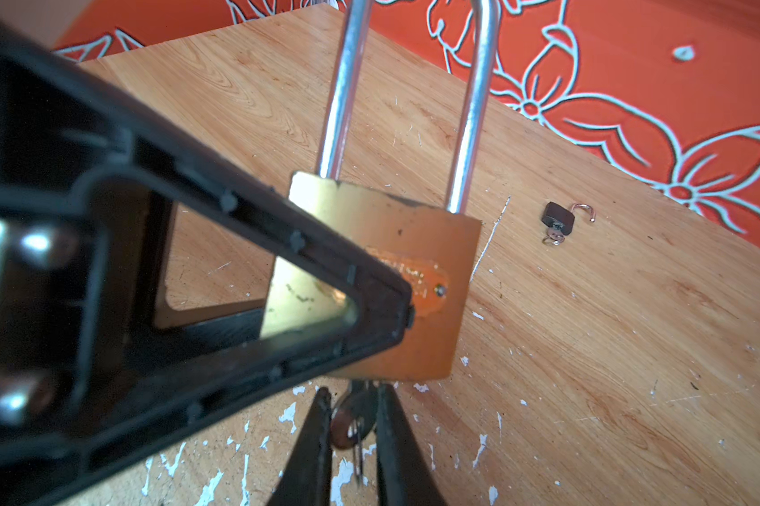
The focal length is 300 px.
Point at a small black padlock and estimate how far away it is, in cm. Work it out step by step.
Pixel: (557, 218)
Opposite edges: (544, 211), (572, 225)
Span in pixels = √((572 − 544)² + (225 − 211)²) = 31 px
Real span ≈ 3.4 cm
Distance = focal length × real span / span in pixels = 300 × 3.4 / 31 = 32.9 cm
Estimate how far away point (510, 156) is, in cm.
42.2
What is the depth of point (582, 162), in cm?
43.6
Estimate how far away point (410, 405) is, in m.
0.225
